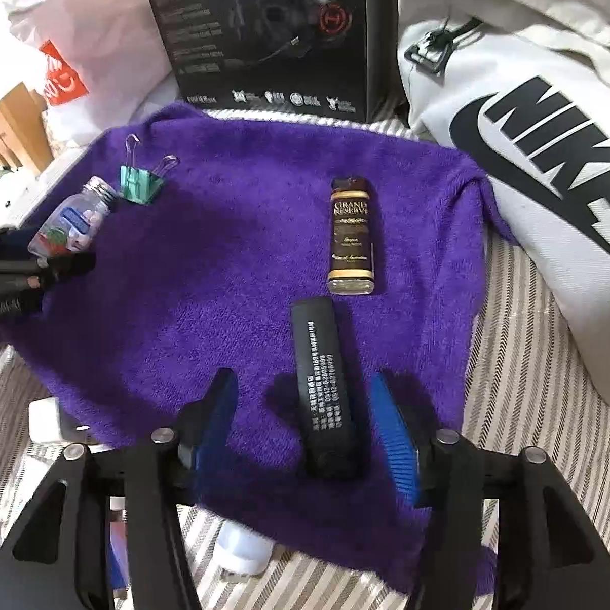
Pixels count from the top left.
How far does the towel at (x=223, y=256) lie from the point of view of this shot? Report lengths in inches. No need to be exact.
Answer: roughly 7 inches
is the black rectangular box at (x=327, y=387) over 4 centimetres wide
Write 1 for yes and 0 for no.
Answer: 0
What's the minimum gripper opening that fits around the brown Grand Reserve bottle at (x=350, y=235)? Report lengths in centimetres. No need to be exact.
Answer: roughly 2 centimetres
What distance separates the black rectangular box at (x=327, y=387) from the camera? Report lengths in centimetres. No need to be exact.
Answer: roughly 12 centimetres
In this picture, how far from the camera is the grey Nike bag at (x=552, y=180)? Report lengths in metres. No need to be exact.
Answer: roughly 0.11 metres
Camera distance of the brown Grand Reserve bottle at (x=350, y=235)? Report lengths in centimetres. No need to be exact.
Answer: roughly 16 centimetres
